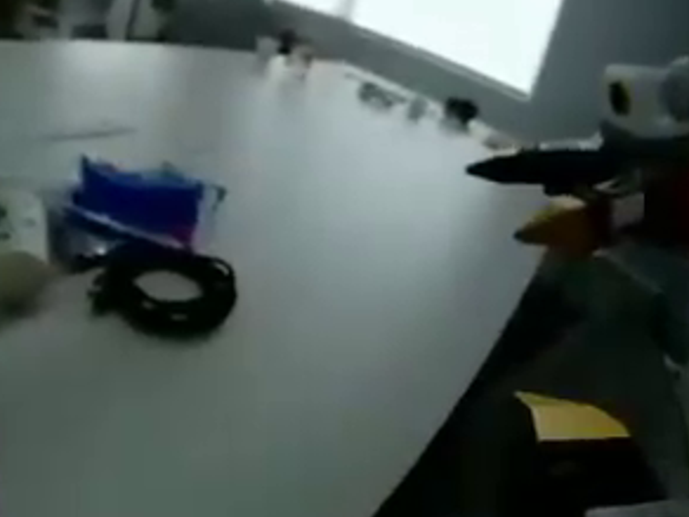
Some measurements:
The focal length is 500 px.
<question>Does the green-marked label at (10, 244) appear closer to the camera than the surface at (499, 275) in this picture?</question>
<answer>Yes.</answer>
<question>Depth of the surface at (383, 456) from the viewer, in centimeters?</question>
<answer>34.0 centimeters.</answer>
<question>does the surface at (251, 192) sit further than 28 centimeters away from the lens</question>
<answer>Yes.</answer>
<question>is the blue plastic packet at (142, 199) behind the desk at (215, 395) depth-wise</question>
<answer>Yes.</answer>
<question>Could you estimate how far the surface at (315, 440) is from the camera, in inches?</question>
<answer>13.1 inches.</answer>
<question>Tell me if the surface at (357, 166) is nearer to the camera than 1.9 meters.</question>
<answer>Yes.</answer>
